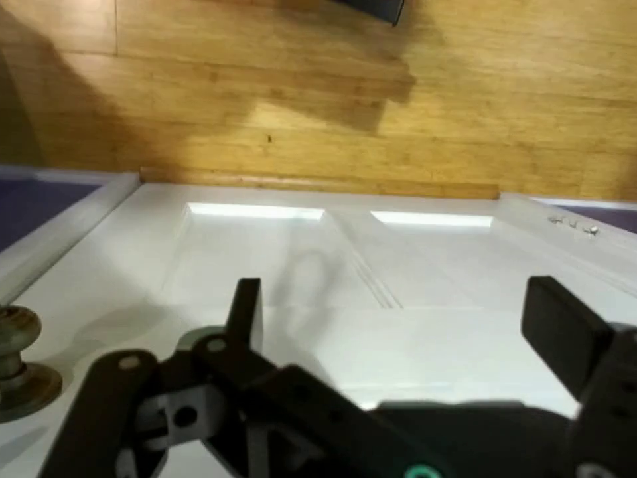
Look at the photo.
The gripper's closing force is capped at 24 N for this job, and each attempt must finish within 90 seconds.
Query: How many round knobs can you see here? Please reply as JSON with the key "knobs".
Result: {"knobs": 1}
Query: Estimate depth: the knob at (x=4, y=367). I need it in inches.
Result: 12.4 inches.
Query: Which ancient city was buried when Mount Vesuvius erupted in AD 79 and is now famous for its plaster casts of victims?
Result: Pompeii
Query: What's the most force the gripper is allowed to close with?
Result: The gripper may close with at most 24 N of force.
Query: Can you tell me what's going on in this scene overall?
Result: A black robotic gripper reaches in front of a white paneled door with a metallic knob at the left side. Glossy yellowish wooden flooring stretches across the top of the view, and bits of purple wall show on both sides.
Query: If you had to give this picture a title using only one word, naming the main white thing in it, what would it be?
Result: Door
